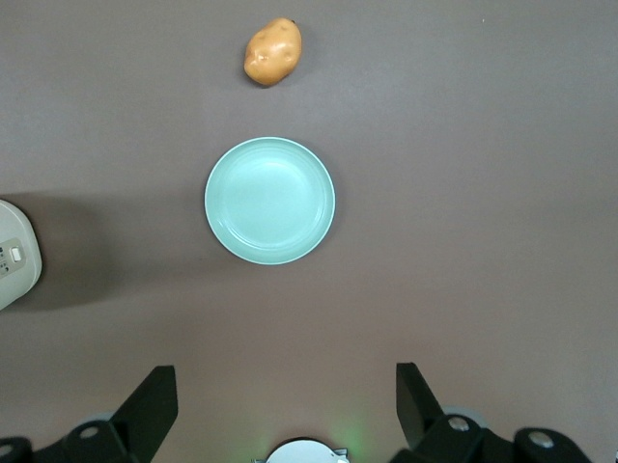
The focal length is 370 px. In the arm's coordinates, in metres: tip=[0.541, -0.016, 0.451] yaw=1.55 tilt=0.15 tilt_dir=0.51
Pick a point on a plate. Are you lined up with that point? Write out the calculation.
Plate: at (268, 202)
Going straight down, the gripper lands at: (285, 193)
Error right in the picture ≈ -0.027 m
Error up in the picture ≈ -0.012 m
Picture right, in the arm's axes = (cos(yaw), sin(yaw)) = (cos(1.55), sin(1.55)) = (0.021, 1.000)
Picture up, in the arm's axes = (-sin(yaw), cos(yaw)) = (-1.000, 0.021)
Move = error right × picture right + error up × picture up = -0.027 × (0.021, 1.000) + (-0.012) × (-1.000, 0.021) = (0.011, -0.027) m
New position = tip + move = (0.541, -0.016) + (0.011, -0.027) = (0.552, -0.043) m
Length of the move = √(0.011² + (-0.027)²) = 0.029 m
Lined up (within 0.02 m)? 0.029 ≥ 0.02, so no
